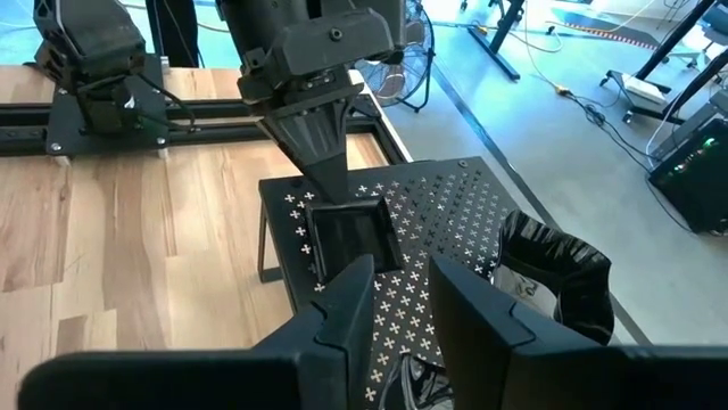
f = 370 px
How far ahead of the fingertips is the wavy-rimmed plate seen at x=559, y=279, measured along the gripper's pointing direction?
The wavy-rimmed plate seen at x=559, y=279 lies ahead of the gripper tips, along the gripper axis, by 14.9 cm.
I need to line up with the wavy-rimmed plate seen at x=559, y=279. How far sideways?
The horizontal offset in the image from the tool tip to the wavy-rimmed plate seen at x=559, y=279 is 13.3 cm to the right.
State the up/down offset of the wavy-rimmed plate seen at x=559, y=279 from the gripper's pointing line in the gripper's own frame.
According to the wrist camera, the wavy-rimmed plate seen at x=559, y=279 sits relative to the claw's center line at 9.7 cm down.
